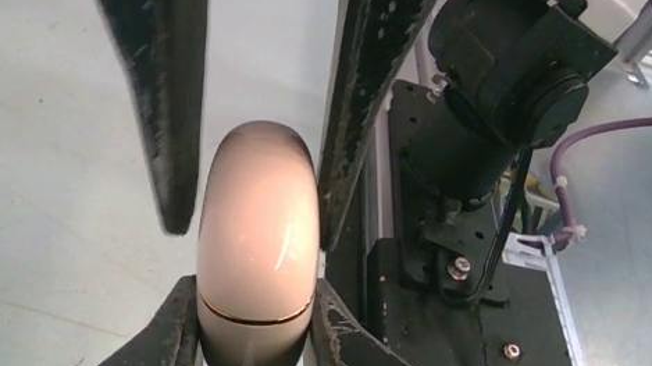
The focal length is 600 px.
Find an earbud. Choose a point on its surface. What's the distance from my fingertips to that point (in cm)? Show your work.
Where the fingertips would meet: pixel (261, 288), depth ≈ 14.9 cm
Earbud: pixel (260, 209), depth ≈ 10.9 cm
Forward = object depth - fingertip depth = 10.9 - 14.9 = -4.0 cm
Right of the fingertips ≈ 0.1 cm
Down from the fingertips ≈ -1.9 cm
Total distance = √(forward² + right² + down²) = √((-4.0)² + 0.1² + (-1.9)²) = 4.4 cm
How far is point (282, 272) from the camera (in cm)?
10.5
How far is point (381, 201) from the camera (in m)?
0.389
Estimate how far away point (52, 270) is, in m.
0.295
